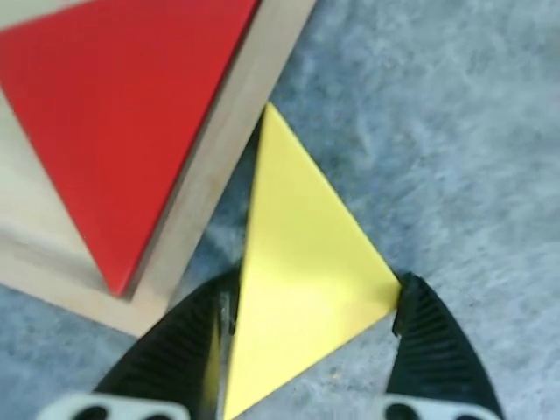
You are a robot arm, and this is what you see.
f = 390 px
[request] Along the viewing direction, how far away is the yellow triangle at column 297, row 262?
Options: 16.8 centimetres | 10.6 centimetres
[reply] 10.6 centimetres
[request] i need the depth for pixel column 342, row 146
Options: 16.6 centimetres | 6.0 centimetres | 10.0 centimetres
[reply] 10.0 centimetres
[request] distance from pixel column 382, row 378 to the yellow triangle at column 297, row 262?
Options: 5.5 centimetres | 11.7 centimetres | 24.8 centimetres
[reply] 5.5 centimetres
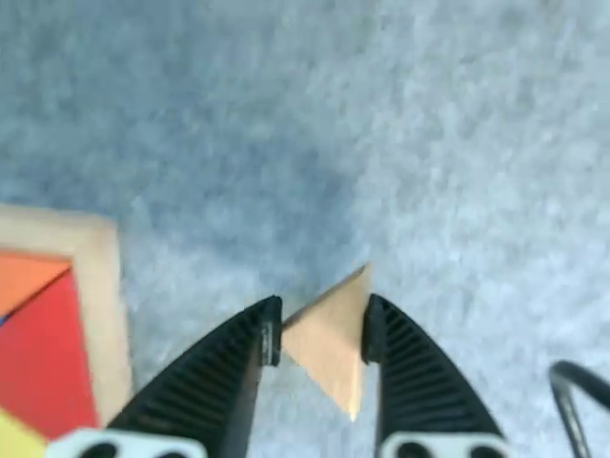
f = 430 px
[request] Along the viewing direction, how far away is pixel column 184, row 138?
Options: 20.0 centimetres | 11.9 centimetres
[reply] 11.9 centimetres
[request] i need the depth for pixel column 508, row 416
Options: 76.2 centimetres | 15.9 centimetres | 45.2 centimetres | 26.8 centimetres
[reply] 15.9 centimetres
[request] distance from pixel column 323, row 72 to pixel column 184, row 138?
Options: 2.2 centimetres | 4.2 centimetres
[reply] 4.2 centimetres
